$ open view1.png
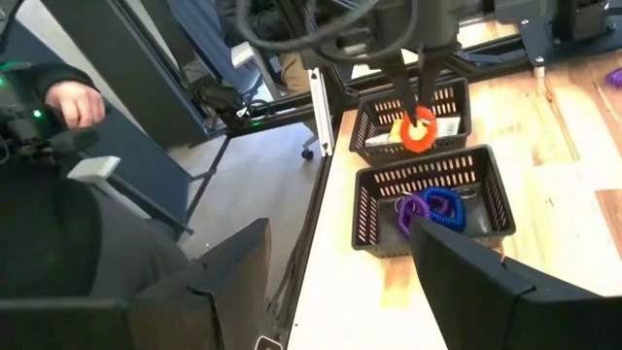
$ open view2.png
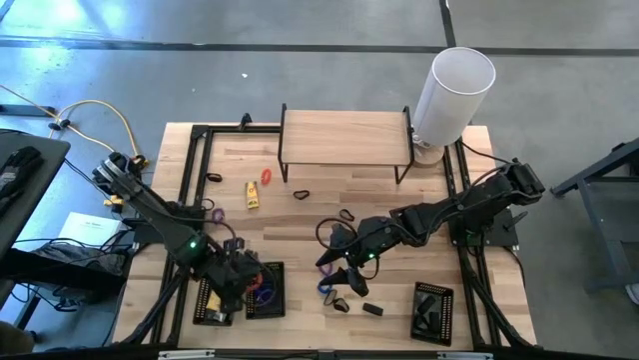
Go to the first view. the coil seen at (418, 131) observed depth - 0.31 meters
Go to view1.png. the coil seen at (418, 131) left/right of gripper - right
